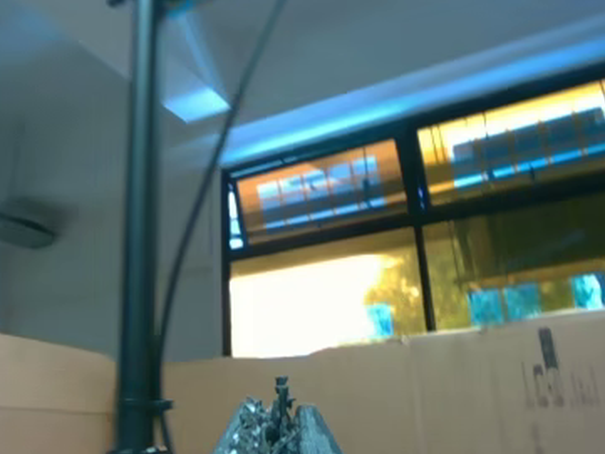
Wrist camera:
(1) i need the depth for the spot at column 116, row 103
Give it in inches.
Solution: 147.5 in.
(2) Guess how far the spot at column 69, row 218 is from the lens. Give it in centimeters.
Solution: 411.5 cm.
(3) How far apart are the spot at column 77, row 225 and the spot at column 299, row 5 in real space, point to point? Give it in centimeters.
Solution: 237.2 cm.
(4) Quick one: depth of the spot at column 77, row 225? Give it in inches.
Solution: 159.9 in.
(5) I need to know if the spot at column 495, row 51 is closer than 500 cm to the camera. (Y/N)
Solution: Y.
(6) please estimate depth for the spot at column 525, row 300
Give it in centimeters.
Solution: 280.1 cm.
